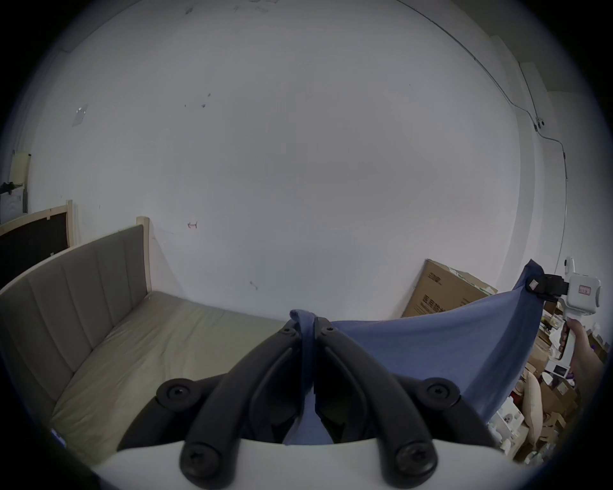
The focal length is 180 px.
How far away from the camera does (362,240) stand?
841 millimetres

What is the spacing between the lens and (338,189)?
2.498 ft

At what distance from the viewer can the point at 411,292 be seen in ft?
3.240

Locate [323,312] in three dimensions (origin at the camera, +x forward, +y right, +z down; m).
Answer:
(0.922, 0.090, 0.355)

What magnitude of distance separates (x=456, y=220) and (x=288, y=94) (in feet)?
3.899

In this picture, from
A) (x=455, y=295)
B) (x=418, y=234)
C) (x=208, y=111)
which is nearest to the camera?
(x=208, y=111)

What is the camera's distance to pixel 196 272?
773mm

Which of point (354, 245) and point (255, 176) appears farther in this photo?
point (354, 245)

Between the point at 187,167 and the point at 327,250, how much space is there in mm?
746

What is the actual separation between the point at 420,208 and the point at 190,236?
1165mm

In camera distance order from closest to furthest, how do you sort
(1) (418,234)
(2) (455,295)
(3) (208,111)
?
(3) (208,111) < (2) (455,295) < (1) (418,234)

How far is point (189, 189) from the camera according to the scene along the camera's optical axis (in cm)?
66.8

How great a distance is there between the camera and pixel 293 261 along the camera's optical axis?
0.822m

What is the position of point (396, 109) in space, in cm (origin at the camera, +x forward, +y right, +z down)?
(67.7, 45.4, -69.1)

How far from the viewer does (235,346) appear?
62.4 cm

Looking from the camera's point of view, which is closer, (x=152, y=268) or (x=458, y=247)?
(x=152, y=268)

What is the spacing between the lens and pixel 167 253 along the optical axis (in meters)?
0.725

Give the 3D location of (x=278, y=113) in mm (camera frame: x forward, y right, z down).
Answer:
(633, -121, -565)

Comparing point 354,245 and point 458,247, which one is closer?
point 354,245

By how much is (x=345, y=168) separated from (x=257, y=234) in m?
0.480

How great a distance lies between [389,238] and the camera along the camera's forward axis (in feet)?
2.827

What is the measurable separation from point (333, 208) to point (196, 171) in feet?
2.072

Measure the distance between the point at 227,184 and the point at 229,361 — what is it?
703mm
